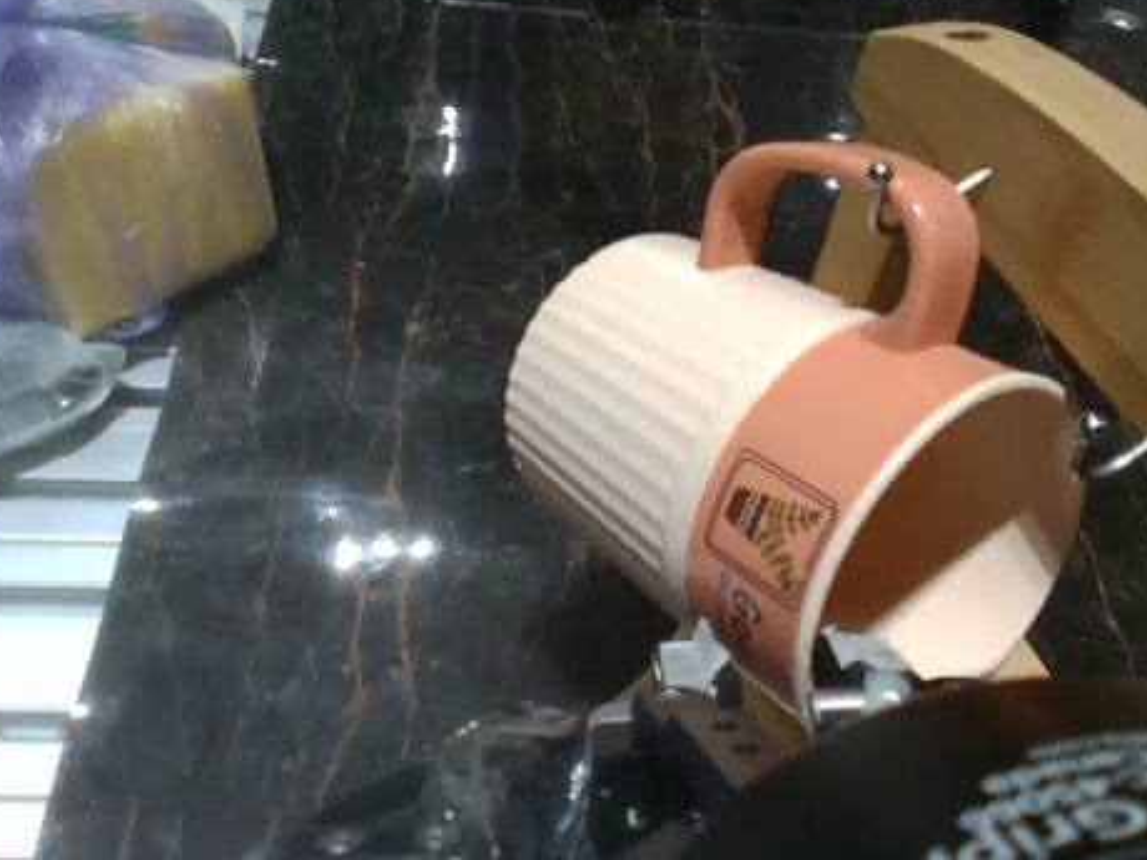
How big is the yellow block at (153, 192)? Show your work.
Actual size ≈ 10.0 cm
Opposite edges: (28, 259), (257, 137)
Size in the image = √((257 − 28)² + (259 − 137)²) = 259 px
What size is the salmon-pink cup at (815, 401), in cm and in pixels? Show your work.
Actual size ≈ 11.3 cm
Opposite edges: (632, 237), (1040, 604)
Size in the image = √((1040 − 632)² + (604 − 237)²) = 549 px
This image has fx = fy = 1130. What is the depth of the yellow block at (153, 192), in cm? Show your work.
Distance = focal length × actual size ÷ size in the image = 1130 × 10.0 ÷ 259 = 43.6 cm
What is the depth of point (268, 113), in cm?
54.2
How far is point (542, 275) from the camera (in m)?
0.486
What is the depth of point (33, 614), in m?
0.364
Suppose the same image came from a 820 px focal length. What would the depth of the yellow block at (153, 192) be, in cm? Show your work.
Distance = focal length × actual size ÷ size in the image = 820 × 10.0 ÷ 259 = 31.7 cm
